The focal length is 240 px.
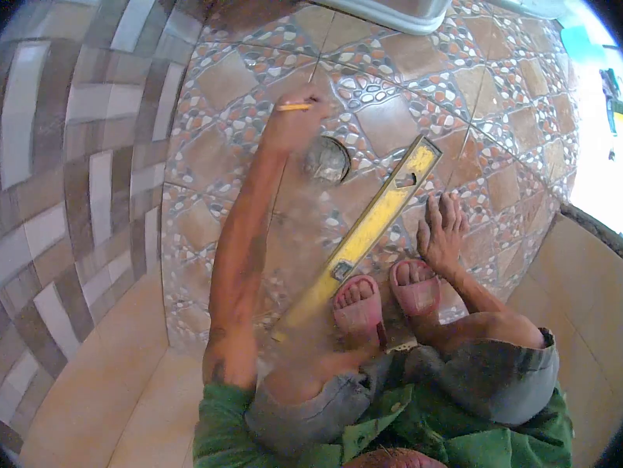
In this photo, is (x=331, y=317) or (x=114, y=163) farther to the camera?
(x=331, y=317)

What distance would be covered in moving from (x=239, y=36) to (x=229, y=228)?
0.348 meters

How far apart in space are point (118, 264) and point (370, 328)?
1.861ft

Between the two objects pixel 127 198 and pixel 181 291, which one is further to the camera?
pixel 181 291

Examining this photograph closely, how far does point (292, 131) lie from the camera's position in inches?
11.61

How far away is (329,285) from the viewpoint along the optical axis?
508 mm

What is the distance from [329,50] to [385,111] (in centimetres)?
14.5

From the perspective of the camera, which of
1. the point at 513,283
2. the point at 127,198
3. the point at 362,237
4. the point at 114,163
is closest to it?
the point at 114,163

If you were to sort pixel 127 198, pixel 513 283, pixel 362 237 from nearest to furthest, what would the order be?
pixel 127 198 < pixel 362 237 < pixel 513 283

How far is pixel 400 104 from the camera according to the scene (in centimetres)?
35.1

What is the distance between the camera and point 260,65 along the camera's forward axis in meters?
0.333

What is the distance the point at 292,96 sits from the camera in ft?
0.983

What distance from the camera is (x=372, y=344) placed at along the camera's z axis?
1.827 feet

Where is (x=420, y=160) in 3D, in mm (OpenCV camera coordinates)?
(193, -130, 377)

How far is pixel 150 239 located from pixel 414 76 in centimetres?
61.8

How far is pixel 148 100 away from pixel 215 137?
0.150 meters

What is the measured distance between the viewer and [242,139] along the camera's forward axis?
394mm

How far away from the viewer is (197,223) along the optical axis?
1.548 feet

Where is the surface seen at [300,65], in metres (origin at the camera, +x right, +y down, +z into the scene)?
(-0.016, -0.284, 0.332)

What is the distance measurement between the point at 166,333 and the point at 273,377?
1.237 feet

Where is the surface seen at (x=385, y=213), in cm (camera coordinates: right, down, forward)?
(13.5, -3.8, 42.2)

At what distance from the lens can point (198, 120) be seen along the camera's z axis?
1.241 ft
